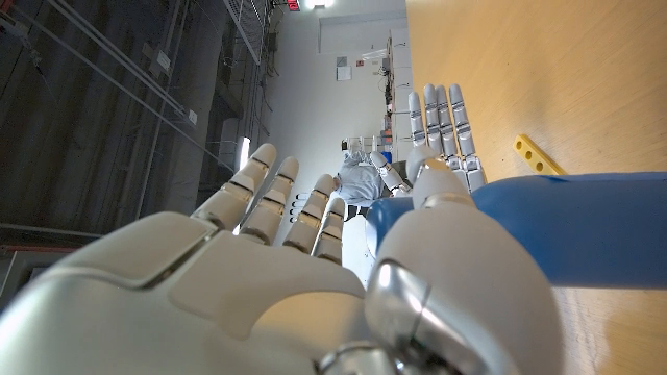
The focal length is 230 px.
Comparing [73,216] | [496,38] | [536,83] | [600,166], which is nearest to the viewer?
[600,166]

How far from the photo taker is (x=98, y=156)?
8.125ft

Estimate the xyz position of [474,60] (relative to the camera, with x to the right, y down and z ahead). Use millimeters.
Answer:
(362, -304, 574)

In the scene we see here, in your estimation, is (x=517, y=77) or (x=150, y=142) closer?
(x=517, y=77)

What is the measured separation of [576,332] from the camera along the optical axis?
0.31 meters

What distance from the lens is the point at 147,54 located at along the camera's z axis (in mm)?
2428

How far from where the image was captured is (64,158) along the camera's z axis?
217.3 centimetres

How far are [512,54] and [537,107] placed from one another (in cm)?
12.8

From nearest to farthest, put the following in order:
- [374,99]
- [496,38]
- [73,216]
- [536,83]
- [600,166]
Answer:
[600,166], [536,83], [496,38], [73,216], [374,99]

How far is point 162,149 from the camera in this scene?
8.913ft

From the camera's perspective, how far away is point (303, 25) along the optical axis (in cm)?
439.0

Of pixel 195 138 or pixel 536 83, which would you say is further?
pixel 195 138

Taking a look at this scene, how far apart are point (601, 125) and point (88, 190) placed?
3545mm

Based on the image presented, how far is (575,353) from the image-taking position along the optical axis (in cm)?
31.3

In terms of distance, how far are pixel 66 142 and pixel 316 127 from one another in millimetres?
3157

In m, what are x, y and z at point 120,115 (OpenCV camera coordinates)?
(-2.316, -0.801, 2.563)

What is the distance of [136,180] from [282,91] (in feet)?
9.10

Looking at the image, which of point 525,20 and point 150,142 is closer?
point 525,20

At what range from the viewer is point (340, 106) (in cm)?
428.0

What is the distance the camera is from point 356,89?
4274 millimetres

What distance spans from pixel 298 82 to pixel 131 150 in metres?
2.83

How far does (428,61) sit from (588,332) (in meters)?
0.93

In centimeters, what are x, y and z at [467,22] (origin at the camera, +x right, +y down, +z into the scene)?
(36.9, -42.1, 61.6)
